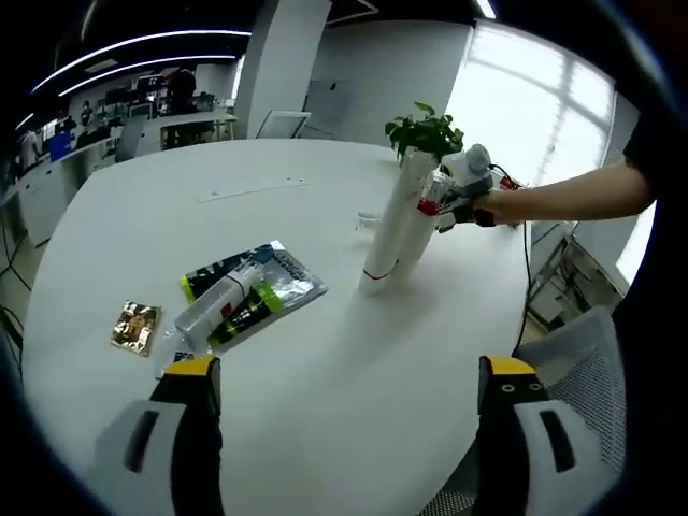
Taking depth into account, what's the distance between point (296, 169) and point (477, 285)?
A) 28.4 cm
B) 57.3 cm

B

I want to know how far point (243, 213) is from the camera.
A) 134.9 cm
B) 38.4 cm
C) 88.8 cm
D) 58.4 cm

B

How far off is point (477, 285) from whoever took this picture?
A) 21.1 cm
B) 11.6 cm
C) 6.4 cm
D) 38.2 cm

D

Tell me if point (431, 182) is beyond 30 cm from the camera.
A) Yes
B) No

B

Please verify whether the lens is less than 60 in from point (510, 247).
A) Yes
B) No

A

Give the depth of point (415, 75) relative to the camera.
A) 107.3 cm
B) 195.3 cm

B

